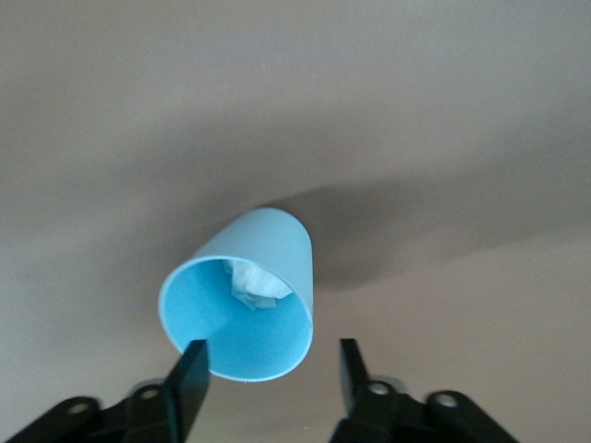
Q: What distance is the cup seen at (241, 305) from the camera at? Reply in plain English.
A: Approximately 22.6cm.
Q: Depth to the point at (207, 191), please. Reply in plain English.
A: It's roughly 23.0cm from the lens.
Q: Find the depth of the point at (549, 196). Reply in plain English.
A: Somewhere near 20.3cm.
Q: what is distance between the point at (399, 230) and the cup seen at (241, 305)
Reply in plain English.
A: It comes to 11.1cm.
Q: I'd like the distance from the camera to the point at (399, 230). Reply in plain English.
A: Estimated at 22.5cm.
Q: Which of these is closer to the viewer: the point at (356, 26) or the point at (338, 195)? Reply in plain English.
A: I'd say the point at (356, 26).
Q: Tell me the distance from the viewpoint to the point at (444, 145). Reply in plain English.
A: Roughly 20.0cm.
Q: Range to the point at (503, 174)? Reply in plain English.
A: Approximately 20.2cm.
